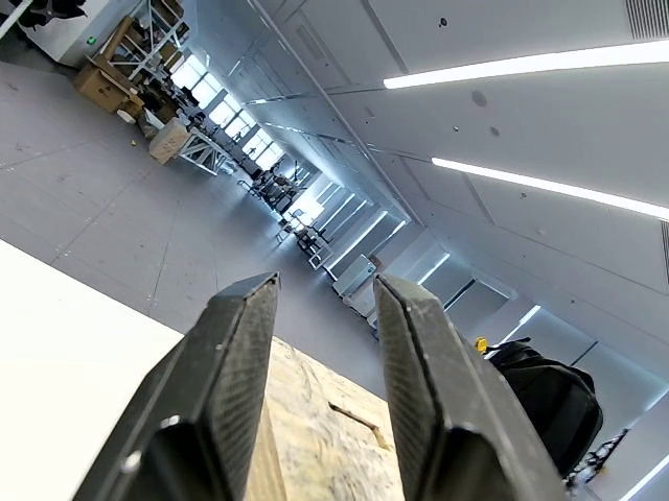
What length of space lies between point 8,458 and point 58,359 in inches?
4.42

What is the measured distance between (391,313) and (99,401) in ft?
1.20

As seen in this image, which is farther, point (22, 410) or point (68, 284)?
point (68, 284)

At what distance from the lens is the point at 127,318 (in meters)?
0.43

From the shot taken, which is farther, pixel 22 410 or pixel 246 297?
pixel 22 410

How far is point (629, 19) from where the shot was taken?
1568mm

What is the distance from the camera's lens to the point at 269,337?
0.09 metres

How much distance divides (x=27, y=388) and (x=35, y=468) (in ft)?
0.24

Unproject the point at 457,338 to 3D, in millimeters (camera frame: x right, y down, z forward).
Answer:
(25, 14, 63)

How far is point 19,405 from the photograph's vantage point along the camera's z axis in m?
0.26

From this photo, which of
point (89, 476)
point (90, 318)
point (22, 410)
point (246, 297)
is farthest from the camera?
point (90, 318)

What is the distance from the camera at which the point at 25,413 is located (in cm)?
25.6

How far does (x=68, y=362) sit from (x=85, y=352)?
2.4 centimetres

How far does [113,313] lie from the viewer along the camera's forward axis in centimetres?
41.8

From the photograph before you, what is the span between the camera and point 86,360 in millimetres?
337

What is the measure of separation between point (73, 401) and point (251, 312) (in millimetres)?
336

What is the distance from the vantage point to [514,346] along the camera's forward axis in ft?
2.52

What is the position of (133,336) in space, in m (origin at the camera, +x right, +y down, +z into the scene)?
(-0.261, 0.091, 0.414)

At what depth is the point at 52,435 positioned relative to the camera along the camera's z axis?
25.9 cm

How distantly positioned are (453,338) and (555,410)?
80.2 centimetres

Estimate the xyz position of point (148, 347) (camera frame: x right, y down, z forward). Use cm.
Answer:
(-24.4, 10.6, 41.9)

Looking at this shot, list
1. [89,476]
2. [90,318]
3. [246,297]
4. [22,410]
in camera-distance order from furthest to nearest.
[90,318] → [22,410] → [246,297] → [89,476]

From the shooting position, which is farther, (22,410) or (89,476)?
(22,410)
